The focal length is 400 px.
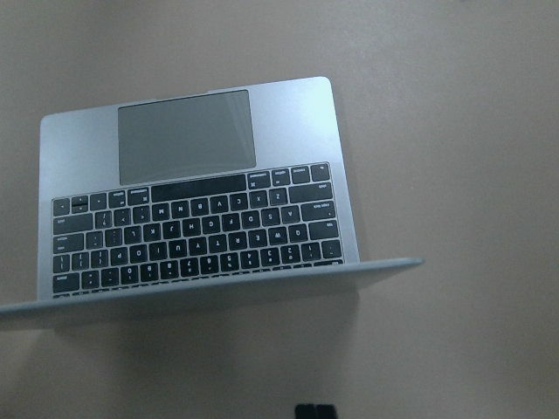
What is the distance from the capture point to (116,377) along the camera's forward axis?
368mm

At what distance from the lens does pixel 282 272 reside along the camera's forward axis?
0.549 ft

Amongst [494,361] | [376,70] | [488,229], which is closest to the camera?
[494,361]

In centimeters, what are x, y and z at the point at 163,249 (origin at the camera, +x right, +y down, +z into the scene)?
(-11.0, 3.9, 38.1)

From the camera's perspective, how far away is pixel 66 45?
0.450 metres

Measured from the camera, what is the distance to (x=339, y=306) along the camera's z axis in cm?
36.9

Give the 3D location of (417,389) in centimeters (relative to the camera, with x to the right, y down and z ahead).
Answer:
(11.9, 15.7, 34.9)

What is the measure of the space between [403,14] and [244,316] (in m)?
0.353

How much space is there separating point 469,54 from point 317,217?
23.5 cm

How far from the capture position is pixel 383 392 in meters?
0.351

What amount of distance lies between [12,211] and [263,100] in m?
0.279

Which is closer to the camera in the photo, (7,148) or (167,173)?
(167,173)

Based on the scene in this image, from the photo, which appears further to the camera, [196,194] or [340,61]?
[340,61]

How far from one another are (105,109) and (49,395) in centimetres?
28.1

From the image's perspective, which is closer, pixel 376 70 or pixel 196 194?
pixel 196 194

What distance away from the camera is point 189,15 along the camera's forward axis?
0.448m

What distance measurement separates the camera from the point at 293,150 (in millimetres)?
395

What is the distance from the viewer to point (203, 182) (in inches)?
15.47

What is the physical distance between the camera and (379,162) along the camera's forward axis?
39.6 cm

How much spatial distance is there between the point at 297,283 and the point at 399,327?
20.1 cm

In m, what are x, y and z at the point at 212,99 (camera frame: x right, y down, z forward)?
(-0.069, -0.112, 0.413)

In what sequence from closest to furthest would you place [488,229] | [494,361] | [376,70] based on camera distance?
[494,361] < [488,229] < [376,70]

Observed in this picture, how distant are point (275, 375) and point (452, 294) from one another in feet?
0.575
